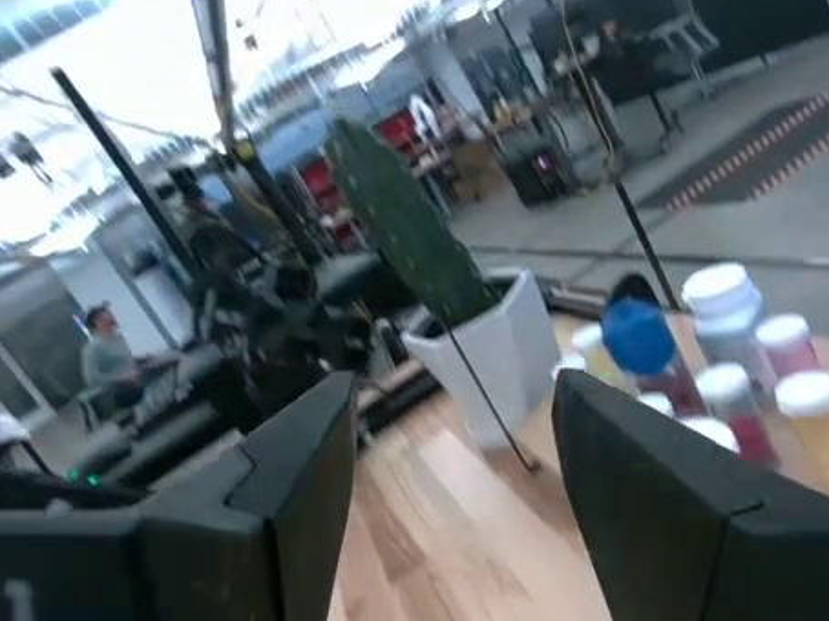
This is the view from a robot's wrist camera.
the small bottle at pixel [806, 391] forward separation from fingertips along the gripper's axis ... 0.157 m.
the small bottle at pixel [806, 391] L-R distance from jaws ... Right by 0.187 m.
